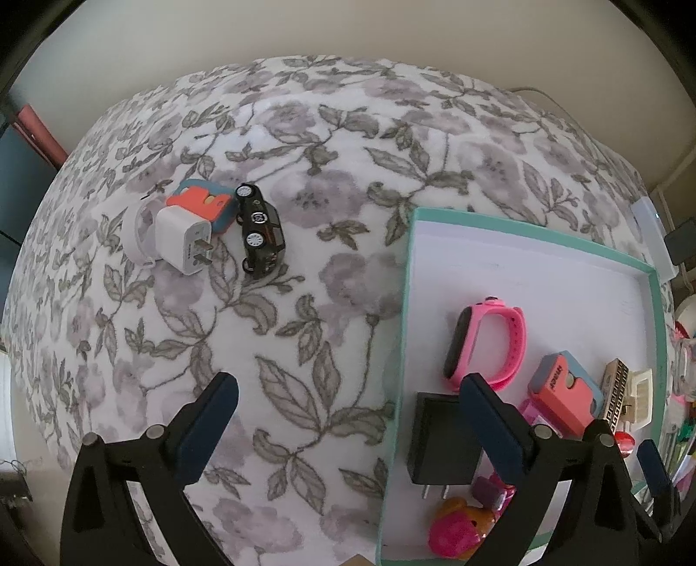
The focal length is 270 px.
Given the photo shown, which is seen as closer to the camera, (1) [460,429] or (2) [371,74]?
(1) [460,429]

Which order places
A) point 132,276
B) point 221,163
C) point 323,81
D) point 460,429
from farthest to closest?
1. point 323,81
2. point 221,163
3. point 132,276
4. point 460,429

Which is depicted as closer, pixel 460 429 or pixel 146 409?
pixel 460 429

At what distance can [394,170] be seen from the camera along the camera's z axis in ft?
0.658

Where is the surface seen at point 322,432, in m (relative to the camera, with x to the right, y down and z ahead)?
(-0.015, 0.083, 0.152)

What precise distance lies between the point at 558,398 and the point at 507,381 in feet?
0.142

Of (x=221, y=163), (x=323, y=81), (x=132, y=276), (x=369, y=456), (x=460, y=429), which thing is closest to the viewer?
(x=460, y=429)

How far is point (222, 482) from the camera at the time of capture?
5.62 inches

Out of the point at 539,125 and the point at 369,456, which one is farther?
the point at 539,125

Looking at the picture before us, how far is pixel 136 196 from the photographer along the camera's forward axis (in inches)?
8.67

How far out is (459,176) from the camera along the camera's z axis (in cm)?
19.8

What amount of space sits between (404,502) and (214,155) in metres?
0.344

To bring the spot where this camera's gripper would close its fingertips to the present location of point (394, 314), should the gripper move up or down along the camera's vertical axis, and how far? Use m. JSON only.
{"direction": "up", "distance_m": 0.025}

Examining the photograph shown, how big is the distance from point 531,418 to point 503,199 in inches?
6.89

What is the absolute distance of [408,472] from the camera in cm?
13.9

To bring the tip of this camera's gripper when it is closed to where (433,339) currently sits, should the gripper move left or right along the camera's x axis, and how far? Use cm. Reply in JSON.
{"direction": "right", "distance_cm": 5.5}

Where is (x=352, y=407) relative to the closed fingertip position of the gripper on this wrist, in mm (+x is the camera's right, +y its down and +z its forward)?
(4, 32, 26)

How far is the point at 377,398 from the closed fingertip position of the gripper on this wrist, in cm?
4.2

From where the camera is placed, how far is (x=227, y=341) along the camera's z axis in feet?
0.563

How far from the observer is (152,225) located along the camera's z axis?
0.202m

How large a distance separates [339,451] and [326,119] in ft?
0.937

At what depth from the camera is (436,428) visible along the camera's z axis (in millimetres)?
120

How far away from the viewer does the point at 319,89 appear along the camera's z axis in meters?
0.246

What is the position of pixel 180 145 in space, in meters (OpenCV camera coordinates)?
(-0.203, -0.188, 0.240)

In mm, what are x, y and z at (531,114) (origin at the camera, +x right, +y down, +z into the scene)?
(247, -247, 228)

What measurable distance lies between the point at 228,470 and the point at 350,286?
0.518 ft

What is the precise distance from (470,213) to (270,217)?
13.3 cm
